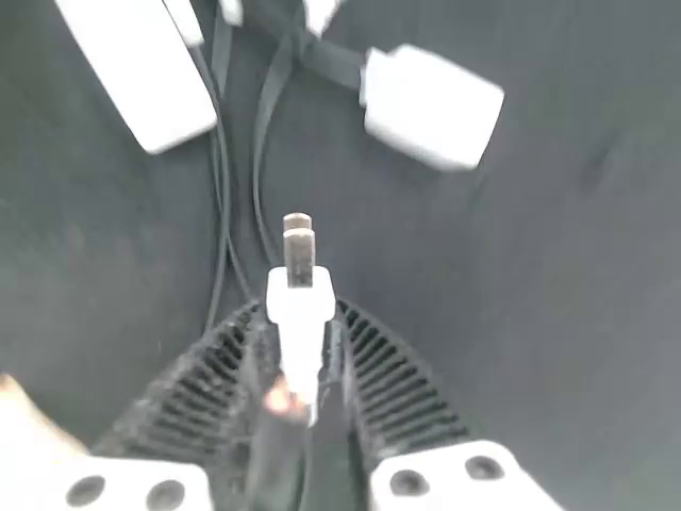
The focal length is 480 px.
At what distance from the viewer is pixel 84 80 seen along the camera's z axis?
179 millimetres

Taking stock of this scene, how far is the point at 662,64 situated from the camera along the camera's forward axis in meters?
0.27

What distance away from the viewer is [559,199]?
26.9cm

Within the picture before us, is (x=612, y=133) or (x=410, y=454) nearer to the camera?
(x=410, y=454)

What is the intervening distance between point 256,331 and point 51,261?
119 millimetres

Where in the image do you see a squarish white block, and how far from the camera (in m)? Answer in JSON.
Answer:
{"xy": [431, 106], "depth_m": 0.210}

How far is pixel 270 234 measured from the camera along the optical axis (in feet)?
0.71

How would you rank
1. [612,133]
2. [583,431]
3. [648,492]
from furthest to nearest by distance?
[648,492] > [583,431] > [612,133]

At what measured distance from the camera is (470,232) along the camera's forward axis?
0.833 ft

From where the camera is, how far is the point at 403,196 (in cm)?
23.6

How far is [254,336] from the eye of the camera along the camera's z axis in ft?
0.36

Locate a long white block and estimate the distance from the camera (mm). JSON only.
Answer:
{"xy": [139, 75], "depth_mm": 171}

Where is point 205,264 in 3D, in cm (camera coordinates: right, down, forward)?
(-5.5, 0.7, 20.8)

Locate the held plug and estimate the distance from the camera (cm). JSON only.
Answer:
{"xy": [299, 309], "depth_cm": 11.7}

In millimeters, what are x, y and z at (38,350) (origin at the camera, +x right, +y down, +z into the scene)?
(-117, 41, 193)

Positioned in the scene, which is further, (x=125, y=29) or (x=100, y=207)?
(x=100, y=207)

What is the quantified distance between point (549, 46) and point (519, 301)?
0.14 m

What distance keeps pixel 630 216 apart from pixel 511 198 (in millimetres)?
89

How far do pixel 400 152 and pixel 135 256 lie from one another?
0.416ft

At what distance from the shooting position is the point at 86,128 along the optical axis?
18.3 cm
